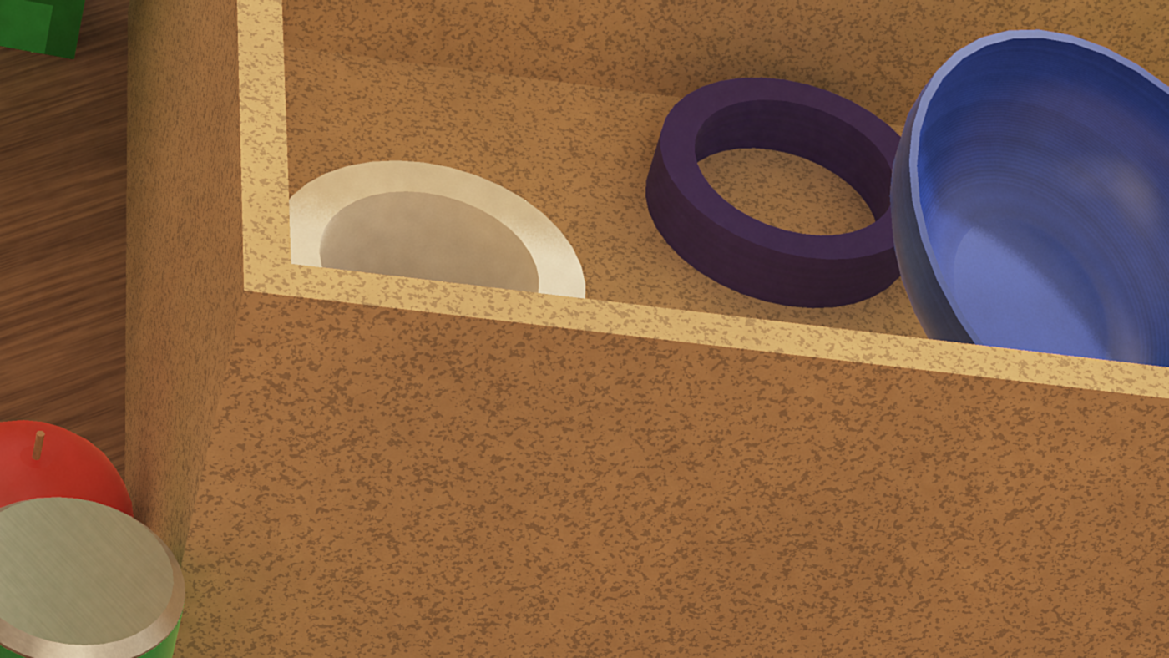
the spot at pixel (582, 356) distance from viewpoint = 1.2 metres
the bowl at (1038, 200) observed depth = 1.4 metres
nearer item, the spot at pixel (774, 347) vs the spot at pixel (321, 41) = the spot at pixel (774, 347)
